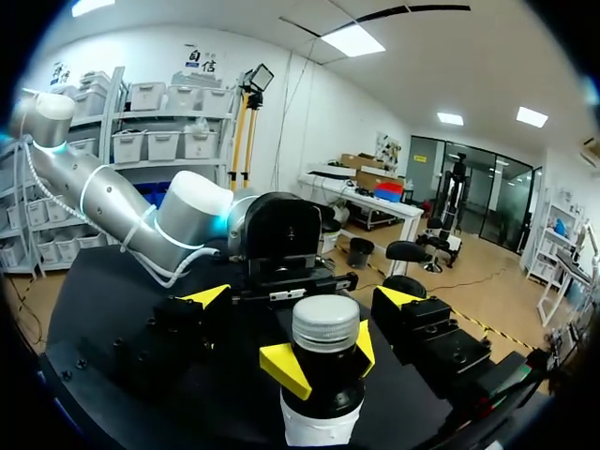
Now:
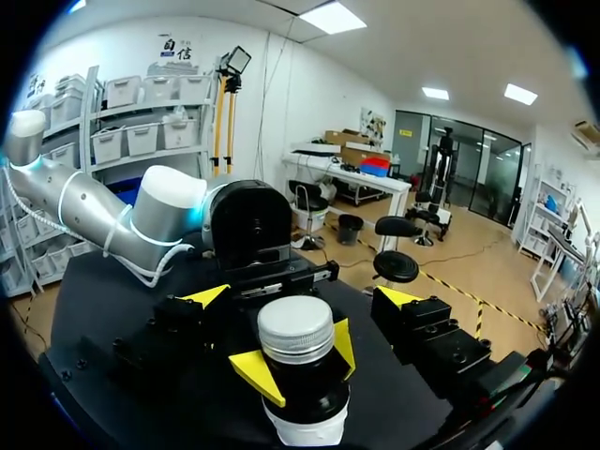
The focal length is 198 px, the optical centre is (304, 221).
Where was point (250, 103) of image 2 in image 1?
[270, 121]
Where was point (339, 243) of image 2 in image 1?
[349, 266]
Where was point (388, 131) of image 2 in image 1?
[403, 157]
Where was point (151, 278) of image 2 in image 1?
[168, 279]
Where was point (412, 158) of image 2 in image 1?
[425, 185]
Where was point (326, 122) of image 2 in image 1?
[343, 145]
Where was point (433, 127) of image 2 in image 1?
[447, 153]
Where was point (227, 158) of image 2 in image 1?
[244, 174]
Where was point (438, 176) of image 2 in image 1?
[450, 203]
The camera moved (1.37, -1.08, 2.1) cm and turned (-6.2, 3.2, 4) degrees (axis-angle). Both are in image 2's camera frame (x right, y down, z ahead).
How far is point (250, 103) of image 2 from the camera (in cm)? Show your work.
Same point in image 1: (270, 121)
Lens distortion: too large to triangulate
Depth by eye ≈ 202.2 cm
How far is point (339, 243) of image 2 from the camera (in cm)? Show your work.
Same point in image 1: (349, 266)
Lens distortion: small
With the camera's turn undone = (349, 266) rotated by (6.2, -3.2, -4) degrees = (339, 241)
Parallax in y = 241 - 243 = -2 px, too small to triangulate
Depth by eye ≈ 207.9 cm
